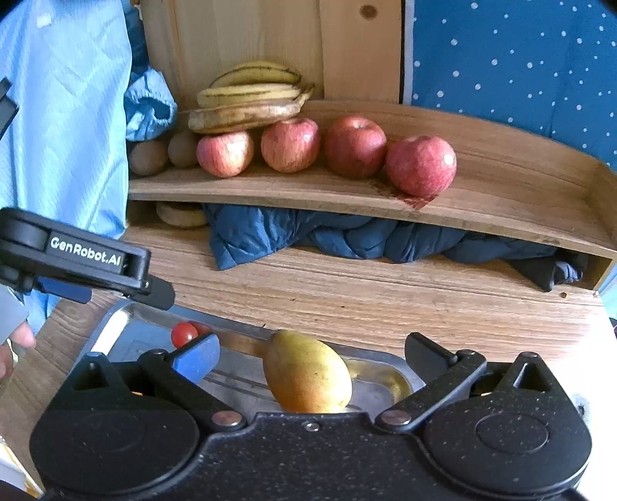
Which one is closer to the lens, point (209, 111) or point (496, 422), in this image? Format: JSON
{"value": "point (496, 422)"}
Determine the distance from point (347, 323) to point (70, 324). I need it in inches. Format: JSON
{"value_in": 12.4}
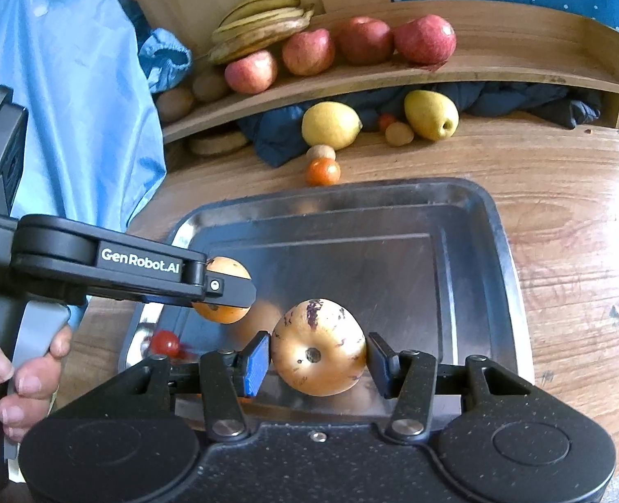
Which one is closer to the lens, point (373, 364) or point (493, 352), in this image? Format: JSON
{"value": "point (373, 364)"}
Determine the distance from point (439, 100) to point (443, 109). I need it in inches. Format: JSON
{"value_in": 0.5}
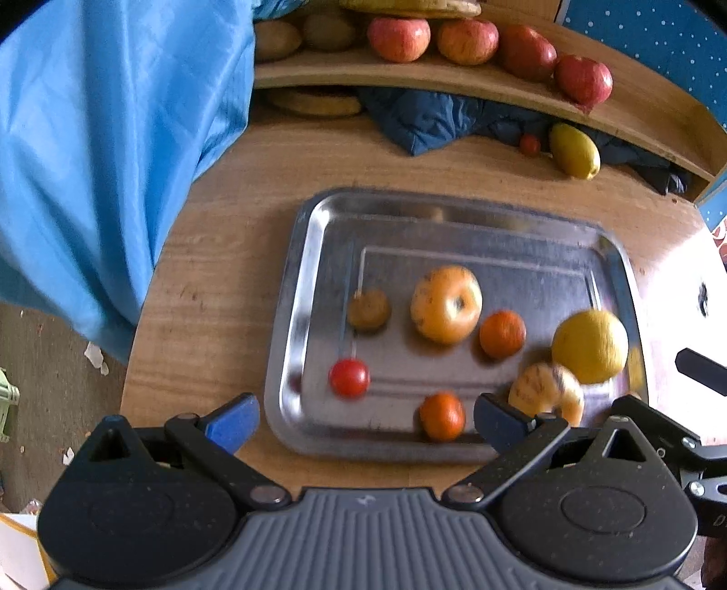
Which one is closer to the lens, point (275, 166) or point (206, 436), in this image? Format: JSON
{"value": "point (206, 436)"}
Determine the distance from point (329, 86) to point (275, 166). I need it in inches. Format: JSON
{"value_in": 4.5}
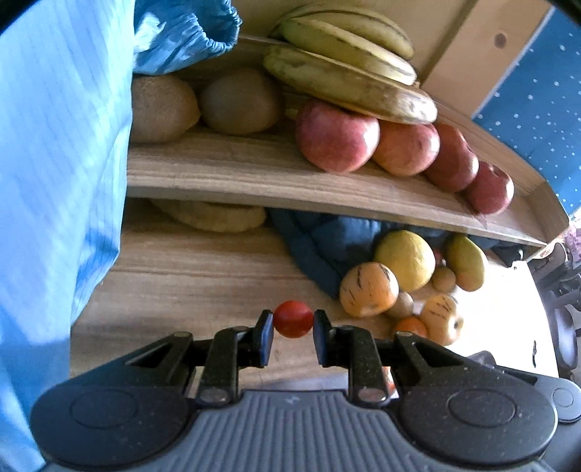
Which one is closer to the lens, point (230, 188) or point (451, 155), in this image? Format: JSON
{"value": "point (230, 188)"}
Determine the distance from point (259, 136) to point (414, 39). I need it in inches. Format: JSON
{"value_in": 7.5}
